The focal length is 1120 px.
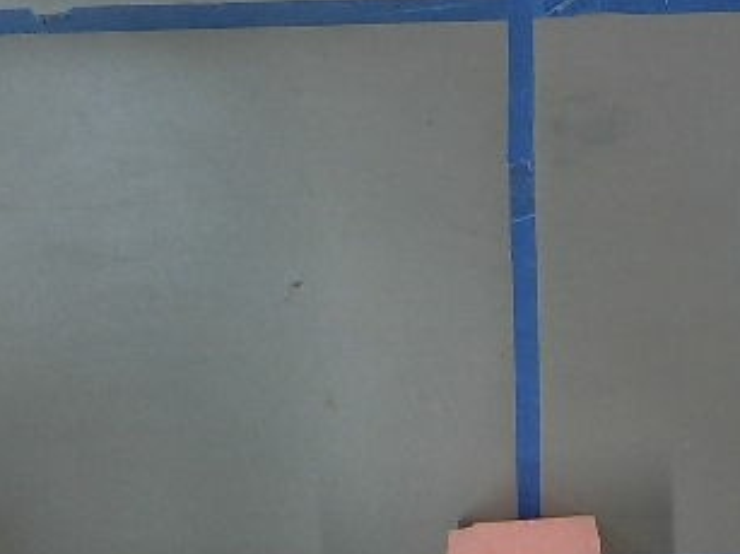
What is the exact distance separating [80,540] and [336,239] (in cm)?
17.5

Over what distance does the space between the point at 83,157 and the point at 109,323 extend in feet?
0.229

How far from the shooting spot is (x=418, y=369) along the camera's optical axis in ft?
1.542

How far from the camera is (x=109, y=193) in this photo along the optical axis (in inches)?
18.39

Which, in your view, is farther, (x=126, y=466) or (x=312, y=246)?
(x=126, y=466)

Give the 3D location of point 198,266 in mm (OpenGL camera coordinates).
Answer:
(-69, 5, -470)

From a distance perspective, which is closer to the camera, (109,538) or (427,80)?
(427,80)

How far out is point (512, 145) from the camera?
1.448 feet

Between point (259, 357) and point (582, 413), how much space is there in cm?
13.6

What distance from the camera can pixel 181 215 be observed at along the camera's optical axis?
46.6cm

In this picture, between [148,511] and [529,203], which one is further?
[148,511]

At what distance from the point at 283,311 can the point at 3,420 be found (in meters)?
0.129

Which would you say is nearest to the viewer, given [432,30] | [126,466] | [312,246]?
[432,30]

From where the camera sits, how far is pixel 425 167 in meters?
0.448

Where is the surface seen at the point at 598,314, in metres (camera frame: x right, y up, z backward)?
(0.094, -0.016, -0.454)

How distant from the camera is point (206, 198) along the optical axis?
1.518 feet

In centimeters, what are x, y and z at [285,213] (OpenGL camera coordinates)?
(-3.4, 2.6, -46.0)

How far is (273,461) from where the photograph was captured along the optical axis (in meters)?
0.488

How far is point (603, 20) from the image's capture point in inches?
16.71

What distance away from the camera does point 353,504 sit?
48.9 centimetres

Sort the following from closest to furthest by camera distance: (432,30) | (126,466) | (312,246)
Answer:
1. (432,30)
2. (312,246)
3. (126,466)

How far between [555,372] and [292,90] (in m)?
0.157

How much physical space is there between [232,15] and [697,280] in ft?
0.701
